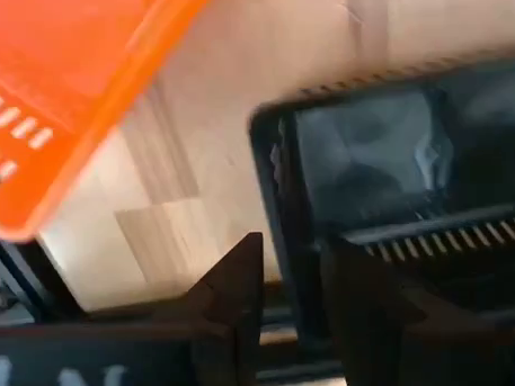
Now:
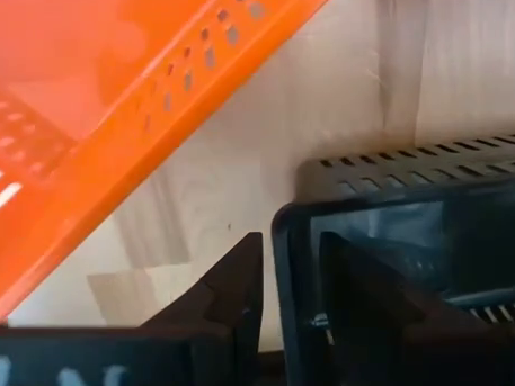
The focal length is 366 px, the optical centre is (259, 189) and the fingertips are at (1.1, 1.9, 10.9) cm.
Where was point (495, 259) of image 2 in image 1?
[476, 177]
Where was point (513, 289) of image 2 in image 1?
[497, 208]
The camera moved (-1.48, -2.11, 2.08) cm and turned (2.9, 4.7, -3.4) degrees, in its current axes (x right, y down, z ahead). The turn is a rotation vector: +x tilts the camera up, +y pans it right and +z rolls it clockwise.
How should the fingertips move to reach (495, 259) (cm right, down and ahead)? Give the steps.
Match in image 1: (476, 177)
Lens distortion: small
Without the rotation = (476, 177) rotated by (-2.9, -4.7, 3.4) degrees = (437, 207)
Parallax in x = 437 - 495 = -58 px
Pixels from centre = 437 - 259 = 178 px
Depth = (focal length * move right - pixels from centre * move ahead) / parallax = (366 * (-1.48) - 178 * 2.08) / (-58) = (-541.68 - 370.24) / (-58) = -911.92 / (-58) = 15.7 cm
Right of the camera = (x - centre x) * depth / focal length = (495 - 259) * 15.7 / 366 = 10.1 cm
Down from the camera = (y - centre y) * depth / focal length = (259 - 189) * 15.7 / 366 = 3.0 cm
Offset = (right, down, depth) - fingertips = (10.1, 3.0, 15.7) - (1.1, 1.9, 10.9) = (9.0, 1.1, 4.8) cm
Between the fingers? no
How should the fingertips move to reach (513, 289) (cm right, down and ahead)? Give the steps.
Match in image 1: (497, 208)
Lens distortion: small
Without the rotation = (497, 208) rotated by (-2.9, -4.7, 3.4) degrees = (455, 238)
Parallax in x = 455 - 513 = -58 px
Pixels from centre = 455 - 259 = 196 px
Depth = (focal length * move right - pixels from centre * move ahead) / parallax = (366 * (-1.48) - 196 * 2.08) / (-58) = (-541.68 - 407.68) / (-58) = -949.36 / (-58) = 16.4 cm
Right of the camera: about 11.5 cm
Down from the camera: about 4.6 cm
Offset = (right, down, depth) - fingertips = (11.5, 4.6, 16.4) - (1.1, 1.9, 10.9) = (10.4, 2.7, 5.5) cm
Between the fingers? no
